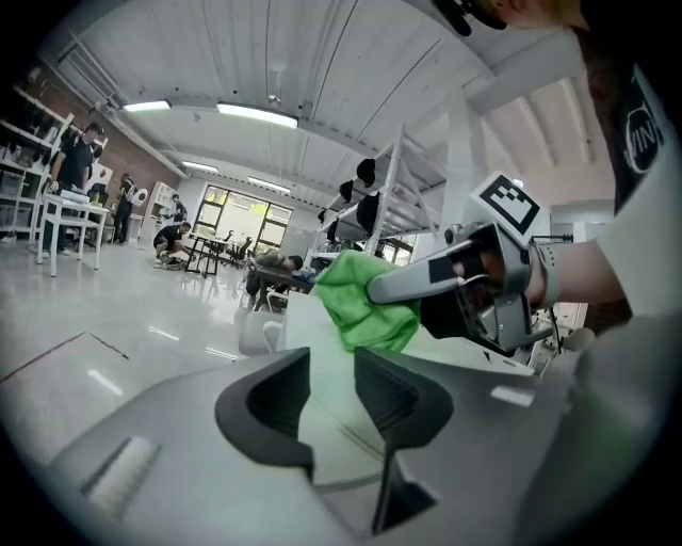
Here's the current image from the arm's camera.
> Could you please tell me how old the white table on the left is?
Can't tell from the photo
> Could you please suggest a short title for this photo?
Robotics work in a bright workshop
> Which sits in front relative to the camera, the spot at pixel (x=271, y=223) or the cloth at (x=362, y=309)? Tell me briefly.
The cloth at (x=362, y=309) is nearer.
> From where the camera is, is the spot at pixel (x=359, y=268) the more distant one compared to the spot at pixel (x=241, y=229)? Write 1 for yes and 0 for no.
0
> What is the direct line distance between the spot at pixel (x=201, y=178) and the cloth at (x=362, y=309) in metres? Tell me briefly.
About 6.36 m apart.
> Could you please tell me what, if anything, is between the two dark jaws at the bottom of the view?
Nothing, they're open and empty
